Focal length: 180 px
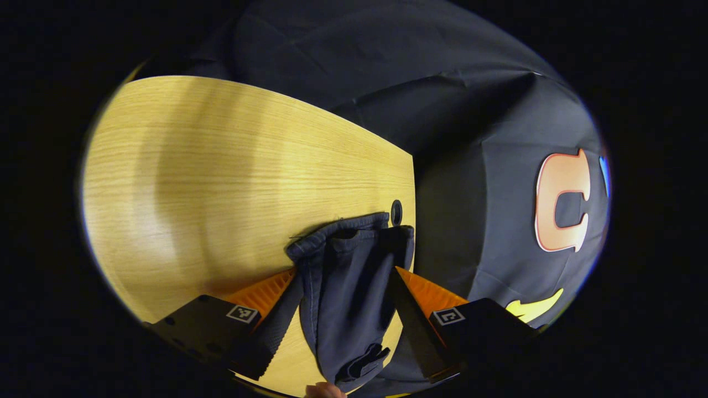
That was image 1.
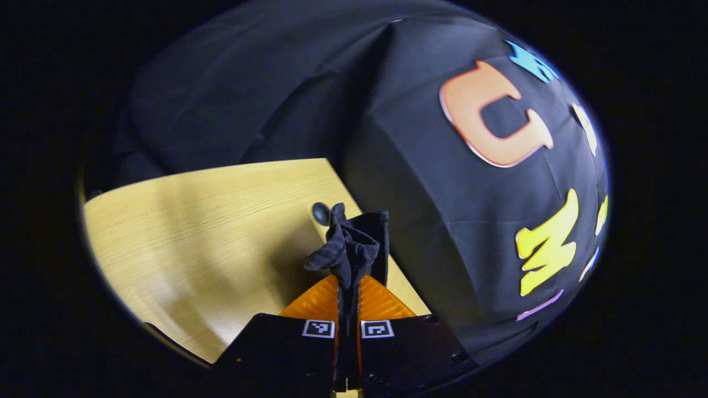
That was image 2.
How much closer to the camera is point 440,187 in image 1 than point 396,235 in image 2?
6.0 cm
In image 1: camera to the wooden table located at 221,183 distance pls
9.4 cm
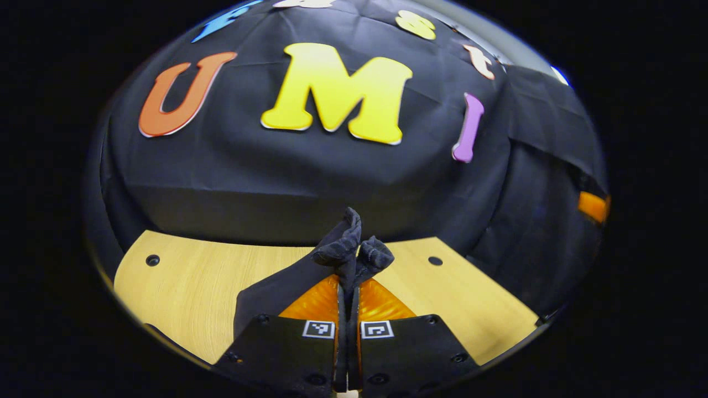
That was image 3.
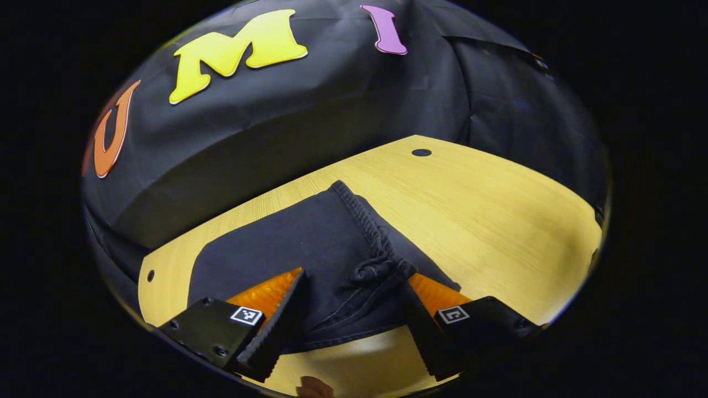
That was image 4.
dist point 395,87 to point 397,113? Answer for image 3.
8.7 cm
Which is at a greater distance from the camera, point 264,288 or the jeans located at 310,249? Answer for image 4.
The jeans located at 310,249
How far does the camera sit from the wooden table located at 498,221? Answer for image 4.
17.7 cm
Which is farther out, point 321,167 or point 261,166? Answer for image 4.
Point 321,167
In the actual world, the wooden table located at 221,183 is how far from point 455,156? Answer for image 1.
43.7 cm
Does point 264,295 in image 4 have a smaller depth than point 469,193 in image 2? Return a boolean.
True
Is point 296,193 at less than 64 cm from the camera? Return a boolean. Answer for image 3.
True
